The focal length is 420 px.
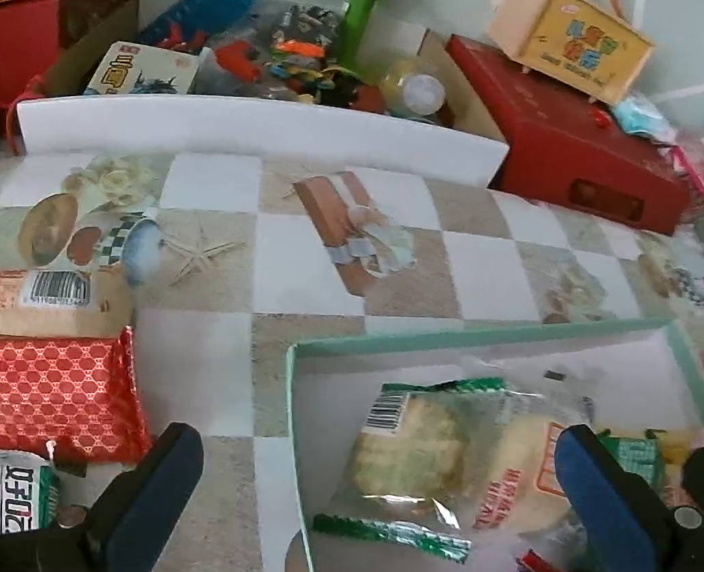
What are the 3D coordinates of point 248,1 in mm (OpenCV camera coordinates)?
(-126, -337, 408)

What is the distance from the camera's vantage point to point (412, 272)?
0.853 ft

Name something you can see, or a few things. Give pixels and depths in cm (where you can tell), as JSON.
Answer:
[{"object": "clear-wrapped rice cracker", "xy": [413, 448]}, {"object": "green-white pack", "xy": [5, 499]}, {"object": "yellow carry case", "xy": [578, 36], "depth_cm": 42.8}, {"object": "white board", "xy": [255, 132], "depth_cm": 29.1}, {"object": "green dumbbell", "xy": [365, 8], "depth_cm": 45.0}, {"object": "red patterned pack", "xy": [36, 396], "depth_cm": 13.9}]

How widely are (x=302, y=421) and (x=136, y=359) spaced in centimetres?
8.8

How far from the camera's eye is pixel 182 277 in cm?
21.9

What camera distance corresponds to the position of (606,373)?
0.25 metres

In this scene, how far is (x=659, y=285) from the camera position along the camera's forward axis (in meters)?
0.33

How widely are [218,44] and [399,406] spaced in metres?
0.43

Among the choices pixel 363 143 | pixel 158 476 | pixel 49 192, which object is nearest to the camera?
pixel 158 476

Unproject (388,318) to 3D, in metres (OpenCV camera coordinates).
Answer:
(0.020, 0.018, 0.238)

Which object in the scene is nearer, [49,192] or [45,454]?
[45,454]

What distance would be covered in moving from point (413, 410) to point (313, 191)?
16.5cm

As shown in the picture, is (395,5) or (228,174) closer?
(228,174)

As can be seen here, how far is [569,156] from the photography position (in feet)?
1.32

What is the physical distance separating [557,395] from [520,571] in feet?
0.27

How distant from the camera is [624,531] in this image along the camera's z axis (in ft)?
0.20

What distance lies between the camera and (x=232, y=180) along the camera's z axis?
265 mm

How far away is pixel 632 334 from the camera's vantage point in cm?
26.1
